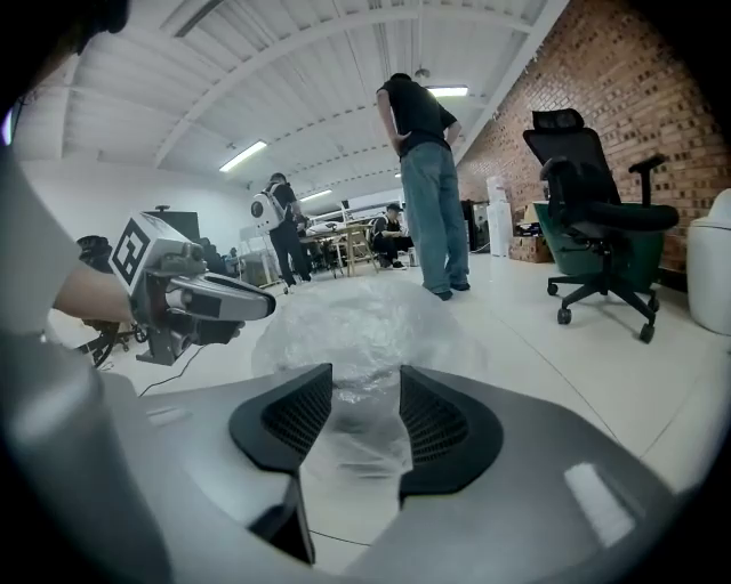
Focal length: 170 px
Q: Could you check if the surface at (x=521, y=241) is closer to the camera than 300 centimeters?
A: Yes.
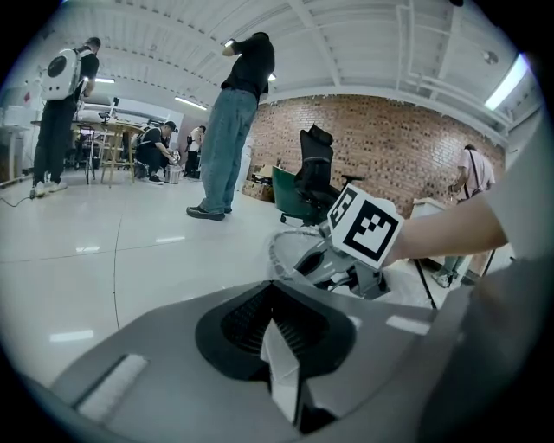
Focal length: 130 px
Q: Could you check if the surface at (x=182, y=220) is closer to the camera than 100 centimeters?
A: Yes.
